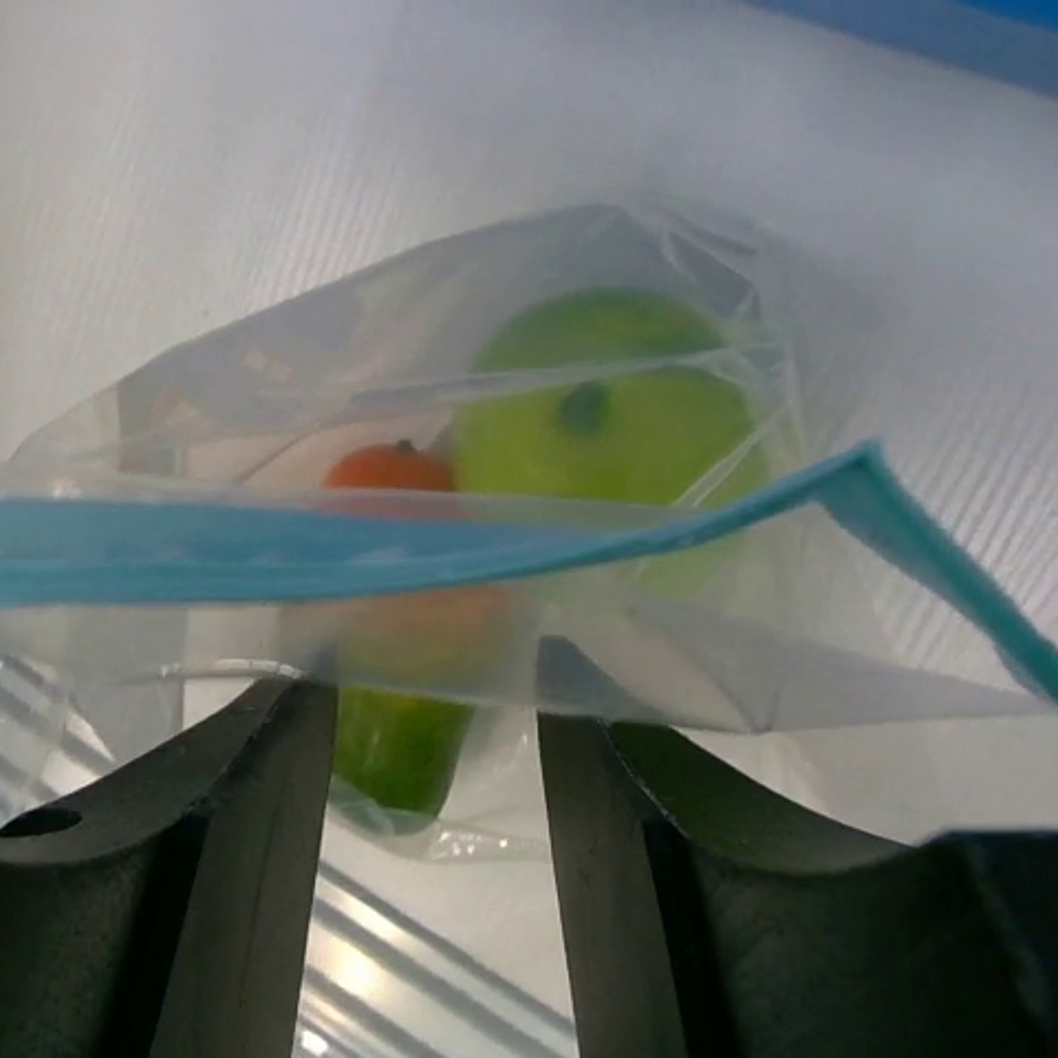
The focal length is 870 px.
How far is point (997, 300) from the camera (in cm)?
22.1
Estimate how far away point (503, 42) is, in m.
0.248
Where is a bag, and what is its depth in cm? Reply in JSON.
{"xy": [479, 419], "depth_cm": 26.7}
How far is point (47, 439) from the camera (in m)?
0.325
